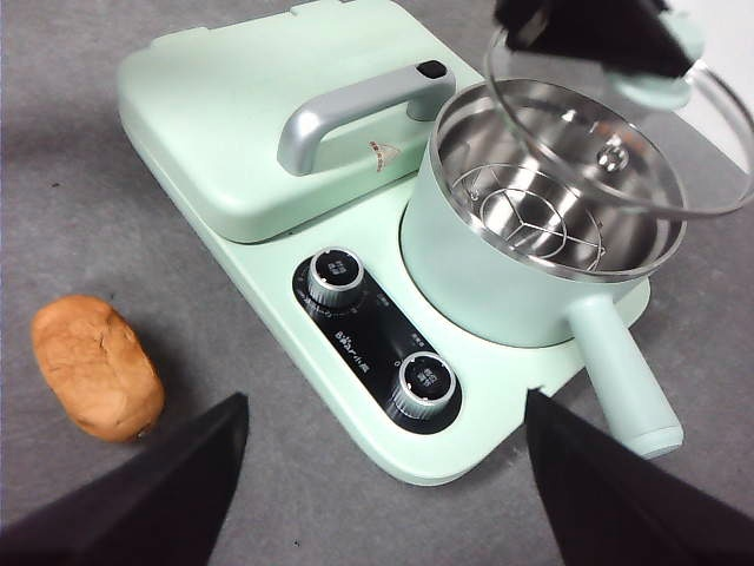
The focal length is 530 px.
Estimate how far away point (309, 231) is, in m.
0.36
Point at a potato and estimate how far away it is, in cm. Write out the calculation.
Position in the image: (96, 364)
Edges: (56, 300), (138, 437)
Span in the image = √((138 − 56)² + (437 − 300)²) = 160 px
Actual span ≈ 9.3 cm
Depth = focal length × actual span ÷ span in the image = 530 × 9.3 ÷ 160 = 30.8 cm
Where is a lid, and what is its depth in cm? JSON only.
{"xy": [712, 149], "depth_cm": 62.1}
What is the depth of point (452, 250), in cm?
30.2
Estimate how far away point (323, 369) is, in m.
0.31
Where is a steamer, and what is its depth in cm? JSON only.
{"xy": [494, 276], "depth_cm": 29.2}
